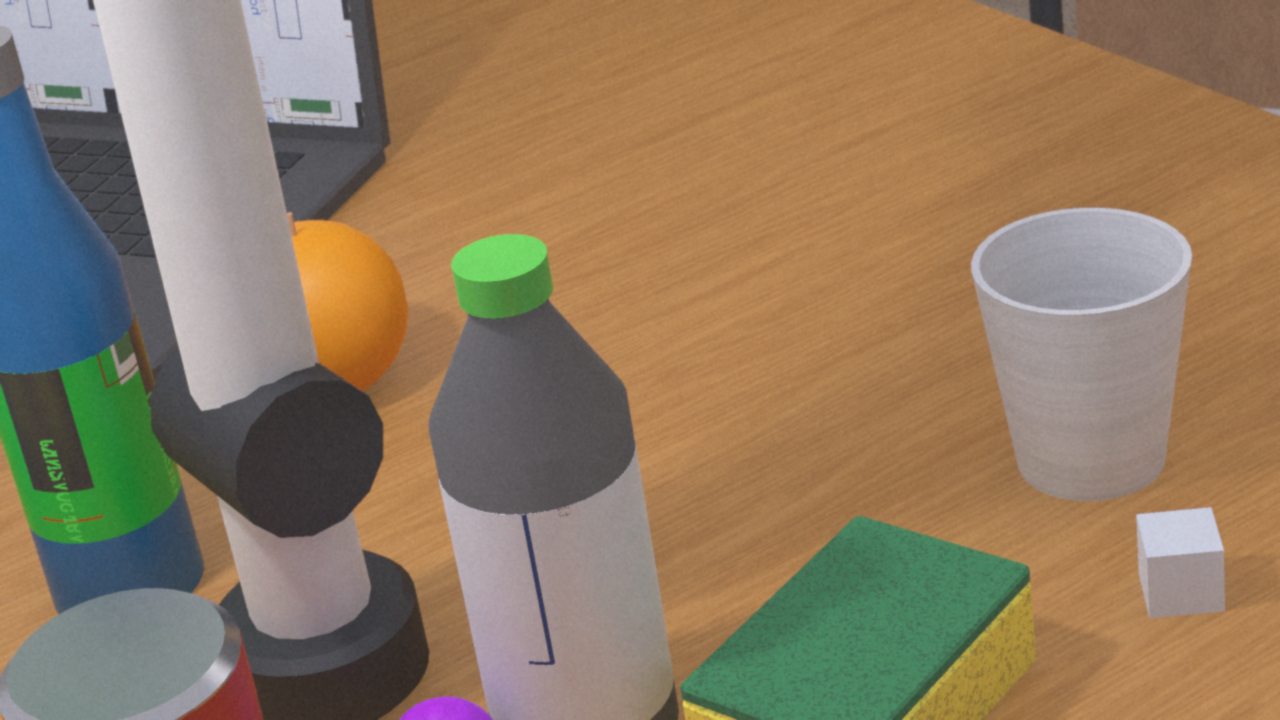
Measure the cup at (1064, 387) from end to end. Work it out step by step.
Real span ≈ 10.9 cm
Opposite edges: (1050, 494), (1088, 208)
Span in the image = √((1088 - 1050)² + (494 - 208)²) = 289 px
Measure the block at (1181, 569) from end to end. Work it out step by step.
Real span ≈ 3.6 cm
Opposite edges: (1176, 511), (1186, 614)
Span in the image = √((1186 - 1176)² + (614 - 511)²) = 103 px
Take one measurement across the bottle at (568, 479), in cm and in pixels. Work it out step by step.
Real span ≈ 6.3 cm
Opposite edges: (443, 501), (639, 468)
Span in the image = √((639 - 443)² + (501 - 468)²) = 199 px
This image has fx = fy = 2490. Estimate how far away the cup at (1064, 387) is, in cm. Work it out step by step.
Distance from the camera = focal length × real span / span in the image = 2490 × 10.9 / 289 = 93.9 cm
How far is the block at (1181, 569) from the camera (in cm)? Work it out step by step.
Distance from the camera = focal length × real span / span in the image = 2490 × 3.6 / 103 = 87.0 cm
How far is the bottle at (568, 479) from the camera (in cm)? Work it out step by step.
Distance from the camera = focal length × real span / span in the image = 2490 × 6.3 / 199 = 78.8 cm
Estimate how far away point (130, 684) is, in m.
0.733
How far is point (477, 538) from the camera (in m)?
0.795
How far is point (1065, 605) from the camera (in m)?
0.884
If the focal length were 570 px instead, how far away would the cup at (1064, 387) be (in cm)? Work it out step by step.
Distance from the camera = focal length × real span / span in the image = 570 × 10.9 / 289 = 21.5 cm
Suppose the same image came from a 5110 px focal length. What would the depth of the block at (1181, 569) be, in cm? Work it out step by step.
Distance from the camera = focal length × real span / span in the image = 5110 × 3.6 / 103 = 178.6 cm
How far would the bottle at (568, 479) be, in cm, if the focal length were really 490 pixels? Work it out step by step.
Distance from the camera = focal length × real span / span in the image = 490 × 6.3 / 199 = 15.5 cm
